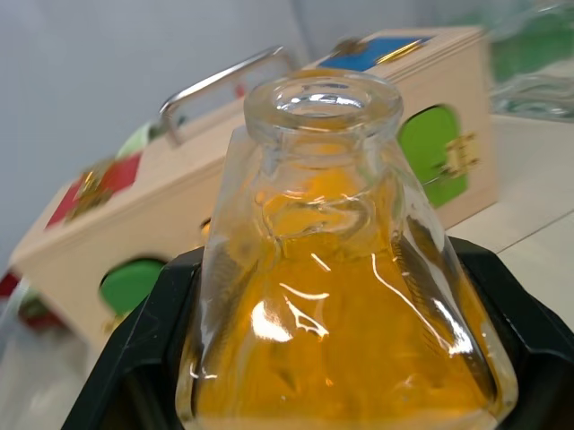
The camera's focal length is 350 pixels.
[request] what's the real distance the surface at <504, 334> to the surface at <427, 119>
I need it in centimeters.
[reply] 18.9 cm
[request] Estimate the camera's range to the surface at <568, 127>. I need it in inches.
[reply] 12.6 in
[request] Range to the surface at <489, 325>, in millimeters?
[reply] 62 mm
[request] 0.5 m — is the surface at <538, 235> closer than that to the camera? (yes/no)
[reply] yes
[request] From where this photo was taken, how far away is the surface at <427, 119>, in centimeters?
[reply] 22.3 cm
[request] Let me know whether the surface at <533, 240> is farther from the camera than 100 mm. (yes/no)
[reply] yes
